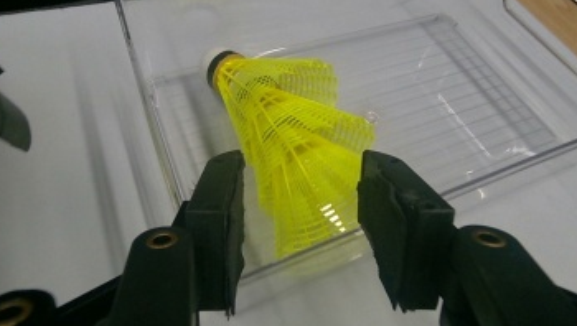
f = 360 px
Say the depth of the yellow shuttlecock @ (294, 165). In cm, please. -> Estimated at 14.6 centimeters.
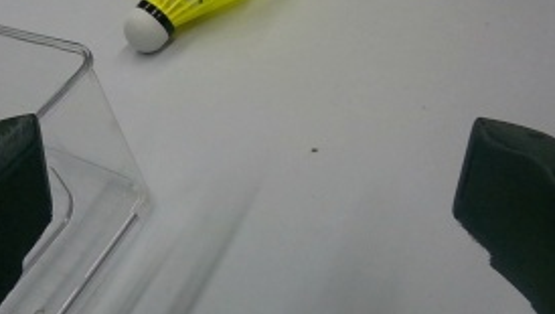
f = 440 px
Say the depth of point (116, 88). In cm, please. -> Estimated at 24.1 centimeters.
